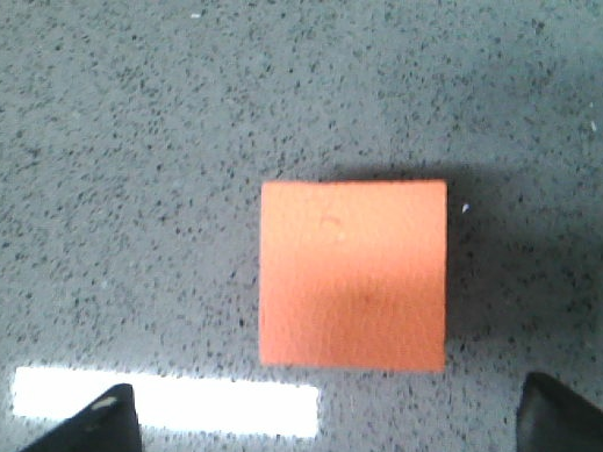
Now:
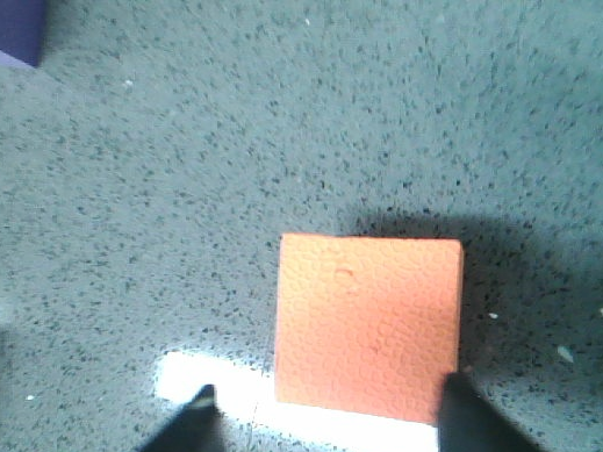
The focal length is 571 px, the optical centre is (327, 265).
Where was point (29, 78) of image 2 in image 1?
out of view
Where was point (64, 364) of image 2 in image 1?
out of view
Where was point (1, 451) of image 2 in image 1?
out of view
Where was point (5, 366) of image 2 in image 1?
out of view
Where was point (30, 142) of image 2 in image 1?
out of view
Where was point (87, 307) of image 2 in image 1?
out of view
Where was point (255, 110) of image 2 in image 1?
out of view
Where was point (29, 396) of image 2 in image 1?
out of view
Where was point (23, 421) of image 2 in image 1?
out of view
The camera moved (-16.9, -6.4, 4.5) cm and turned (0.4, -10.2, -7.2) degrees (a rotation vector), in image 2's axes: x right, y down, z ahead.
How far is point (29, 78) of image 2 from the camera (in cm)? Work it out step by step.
In image 1: out of view, so can't triangulate
Depth by eye: about 29.4 cm
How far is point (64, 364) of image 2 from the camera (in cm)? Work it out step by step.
In image 1: out of view, so can't triangulate
Depth by eye: about 28.2 cm
